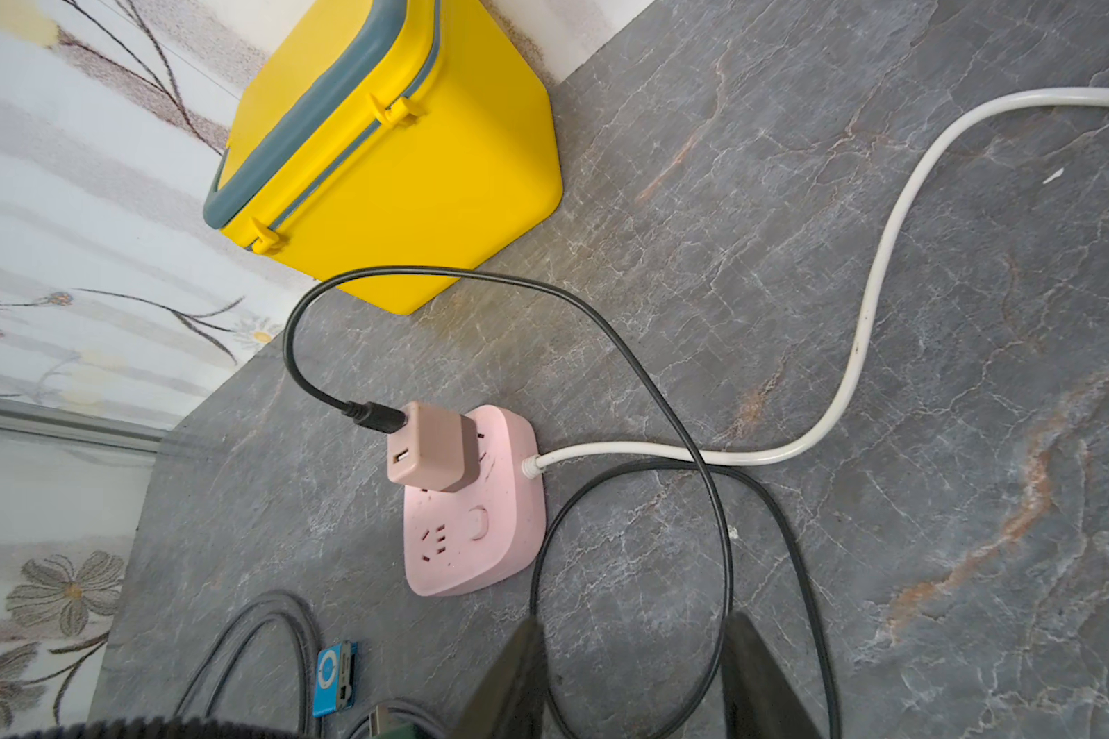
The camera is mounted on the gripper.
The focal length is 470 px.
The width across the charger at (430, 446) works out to 5.1 cm.
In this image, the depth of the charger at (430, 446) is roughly 26.2 cm.
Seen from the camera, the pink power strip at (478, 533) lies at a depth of 26.8 cm.
